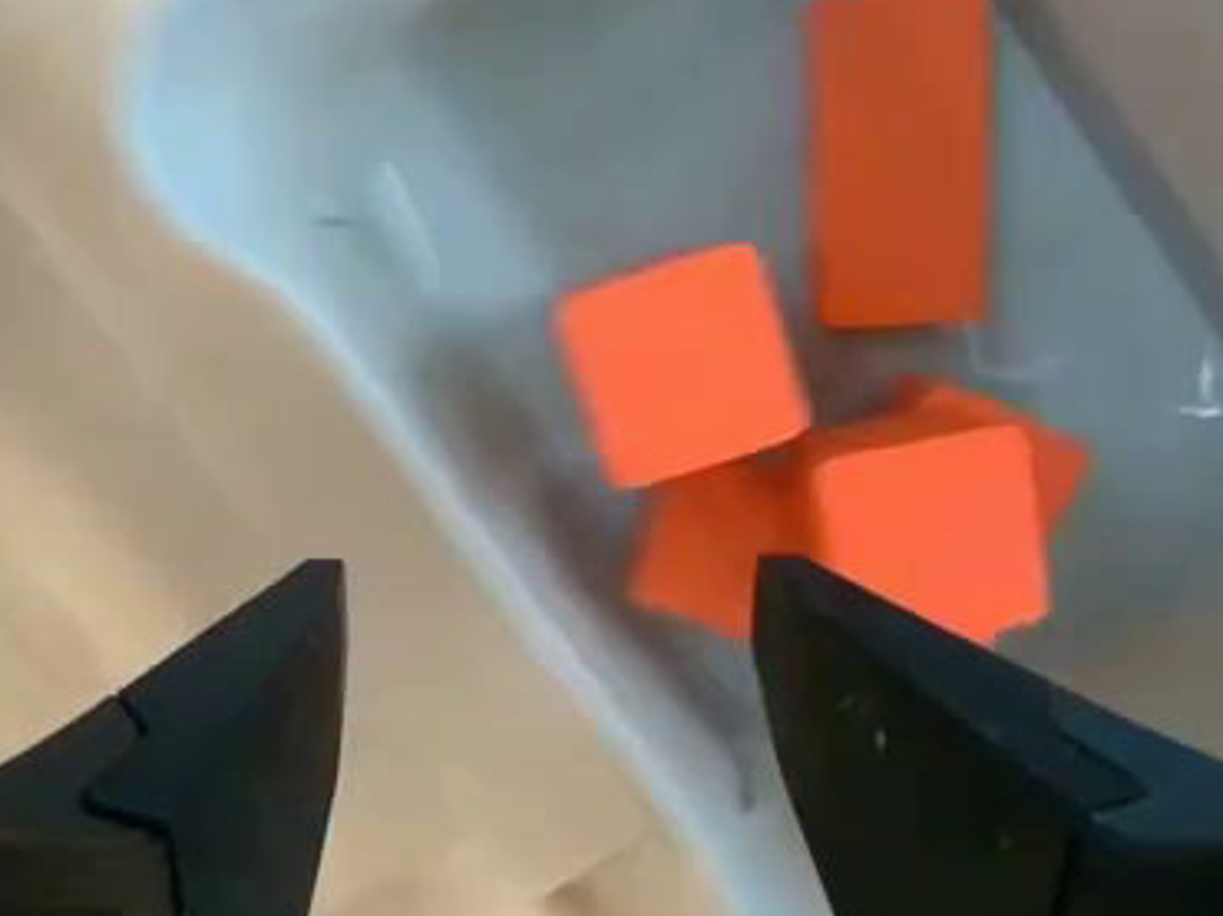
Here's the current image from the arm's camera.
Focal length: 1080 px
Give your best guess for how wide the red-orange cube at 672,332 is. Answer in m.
0.031
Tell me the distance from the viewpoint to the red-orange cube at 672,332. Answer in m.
0.154
